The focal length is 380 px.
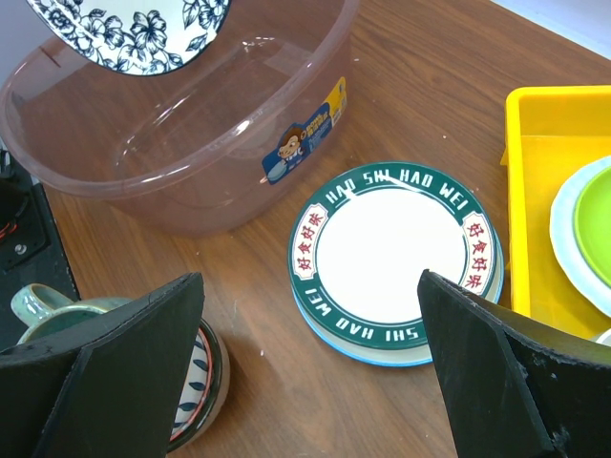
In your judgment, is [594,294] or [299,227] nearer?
[594,294]

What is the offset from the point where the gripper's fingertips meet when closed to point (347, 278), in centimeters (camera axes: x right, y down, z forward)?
(3.6, 2.6, 22.8)

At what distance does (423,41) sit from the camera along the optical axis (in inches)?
21.06

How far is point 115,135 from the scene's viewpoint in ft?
1.84

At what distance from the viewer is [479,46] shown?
0.51 m

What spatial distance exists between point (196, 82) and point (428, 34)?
1.192ft

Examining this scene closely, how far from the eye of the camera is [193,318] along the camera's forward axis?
0.447 ft

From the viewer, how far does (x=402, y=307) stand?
1.154ft

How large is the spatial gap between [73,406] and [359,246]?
33.5 cm

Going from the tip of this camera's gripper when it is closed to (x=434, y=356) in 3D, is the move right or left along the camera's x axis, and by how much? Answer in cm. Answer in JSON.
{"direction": "right", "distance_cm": 4.3}

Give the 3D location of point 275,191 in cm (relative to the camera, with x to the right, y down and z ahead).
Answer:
(-4.4, -5.0, 43.6)

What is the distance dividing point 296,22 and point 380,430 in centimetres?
56.3

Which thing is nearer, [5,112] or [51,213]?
[5,112]

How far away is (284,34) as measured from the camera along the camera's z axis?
59.9 cm

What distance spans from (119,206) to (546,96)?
1.481 feet

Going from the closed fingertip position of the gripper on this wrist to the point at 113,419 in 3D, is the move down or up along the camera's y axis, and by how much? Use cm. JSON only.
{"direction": "down", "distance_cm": 2.3}

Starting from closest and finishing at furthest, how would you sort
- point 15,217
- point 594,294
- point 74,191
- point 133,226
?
1. point 594,294
2. point 74,191
3. point 133,226
4. point 15,217

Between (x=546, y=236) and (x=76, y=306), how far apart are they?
423 mm

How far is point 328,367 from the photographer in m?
0.37

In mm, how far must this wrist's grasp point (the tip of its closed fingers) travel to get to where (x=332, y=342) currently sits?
211

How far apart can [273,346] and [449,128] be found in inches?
13.07

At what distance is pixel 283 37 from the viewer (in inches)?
23.63

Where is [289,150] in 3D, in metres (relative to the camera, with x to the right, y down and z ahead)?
(-0.025, -0.089, 0.397)

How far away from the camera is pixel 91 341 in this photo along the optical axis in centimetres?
8.0

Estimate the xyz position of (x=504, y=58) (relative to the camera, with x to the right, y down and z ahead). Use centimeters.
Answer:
(25.2, -23.2, 49.0)

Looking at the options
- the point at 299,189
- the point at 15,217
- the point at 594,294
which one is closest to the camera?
the point at 594,294
